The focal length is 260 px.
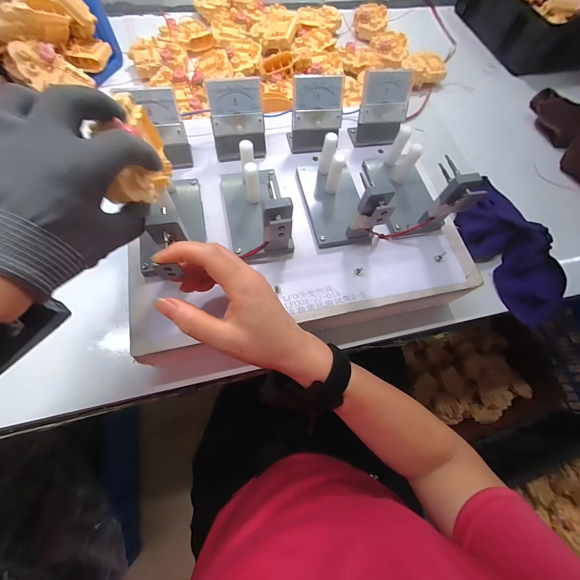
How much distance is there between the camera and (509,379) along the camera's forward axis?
0.999m

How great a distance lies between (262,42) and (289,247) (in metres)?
0.510

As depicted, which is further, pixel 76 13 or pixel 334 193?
pixel 76 13

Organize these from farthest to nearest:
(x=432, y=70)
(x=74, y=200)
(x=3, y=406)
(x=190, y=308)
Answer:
(x=432, y=70)
(x=3, y=406)
(x=190, y=308)
(x=74, y=200)

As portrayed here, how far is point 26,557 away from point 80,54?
2.627ft

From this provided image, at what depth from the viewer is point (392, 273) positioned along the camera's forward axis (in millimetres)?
310

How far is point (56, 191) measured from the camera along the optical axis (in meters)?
0.150

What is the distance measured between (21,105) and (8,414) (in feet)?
0.895

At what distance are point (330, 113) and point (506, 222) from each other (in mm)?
312

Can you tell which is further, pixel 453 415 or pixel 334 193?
pixel 453 415

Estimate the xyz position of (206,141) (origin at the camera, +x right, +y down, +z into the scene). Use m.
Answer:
(-0.115, -0.205, 0.363)

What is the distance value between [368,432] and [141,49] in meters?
0.714

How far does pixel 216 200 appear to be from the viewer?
32.9 centimetres

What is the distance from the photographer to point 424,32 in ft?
2.111

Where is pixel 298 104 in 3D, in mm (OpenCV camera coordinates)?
(10, -230, 326)

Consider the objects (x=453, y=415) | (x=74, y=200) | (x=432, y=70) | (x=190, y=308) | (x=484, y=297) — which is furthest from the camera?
(x=453, y=415)

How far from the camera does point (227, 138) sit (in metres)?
0.333

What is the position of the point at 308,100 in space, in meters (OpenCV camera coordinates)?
(0.023, -0.234, 0.324)

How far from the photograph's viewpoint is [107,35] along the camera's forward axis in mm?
463

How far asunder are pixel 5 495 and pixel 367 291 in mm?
583

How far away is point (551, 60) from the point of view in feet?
1.923

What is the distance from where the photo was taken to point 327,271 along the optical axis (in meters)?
0.305
